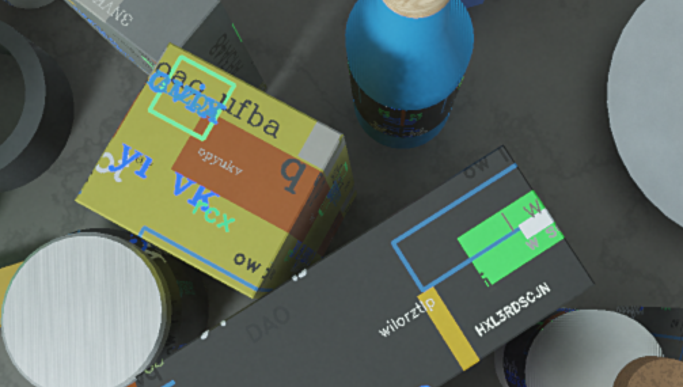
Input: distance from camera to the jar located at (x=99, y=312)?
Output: 45cm
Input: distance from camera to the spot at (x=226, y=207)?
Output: 34cm
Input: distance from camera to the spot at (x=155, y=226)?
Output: 34cm
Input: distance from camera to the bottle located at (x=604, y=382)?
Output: 33cm
